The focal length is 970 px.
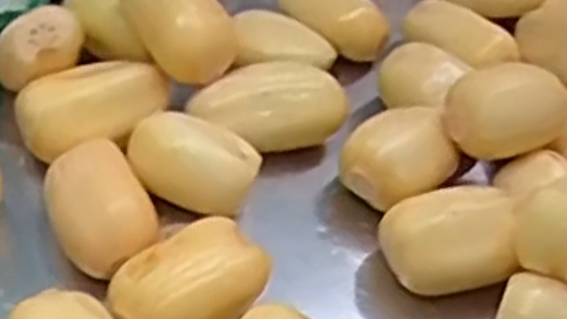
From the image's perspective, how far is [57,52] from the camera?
2.551 ft

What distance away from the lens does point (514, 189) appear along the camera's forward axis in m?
0.765

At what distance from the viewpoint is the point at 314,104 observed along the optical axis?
0.795m

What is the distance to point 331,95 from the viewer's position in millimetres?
794

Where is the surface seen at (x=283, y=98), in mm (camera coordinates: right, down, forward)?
(0, -49, 797)

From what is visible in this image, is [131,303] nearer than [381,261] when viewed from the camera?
Yes

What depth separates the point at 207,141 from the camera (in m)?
0.741

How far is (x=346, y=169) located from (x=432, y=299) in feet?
0.405

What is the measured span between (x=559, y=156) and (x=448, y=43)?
16.7 centimetres

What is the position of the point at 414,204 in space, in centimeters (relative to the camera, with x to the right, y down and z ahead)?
(9.6, 3.3, 72.4)

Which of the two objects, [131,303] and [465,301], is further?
[465,301]

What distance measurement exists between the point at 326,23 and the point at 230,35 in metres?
0.117

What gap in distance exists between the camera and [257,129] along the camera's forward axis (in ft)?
2.653

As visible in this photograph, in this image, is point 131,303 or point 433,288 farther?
point 433,288

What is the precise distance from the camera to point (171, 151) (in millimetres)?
738

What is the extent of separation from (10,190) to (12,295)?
0.288ft

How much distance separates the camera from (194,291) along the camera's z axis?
0.625 metres

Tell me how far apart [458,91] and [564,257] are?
154 mm

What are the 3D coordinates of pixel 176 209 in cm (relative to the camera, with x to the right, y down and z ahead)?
(-8.3, 3.8, 74.8)

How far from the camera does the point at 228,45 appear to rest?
2.632 ft

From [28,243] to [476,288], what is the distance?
345 mm
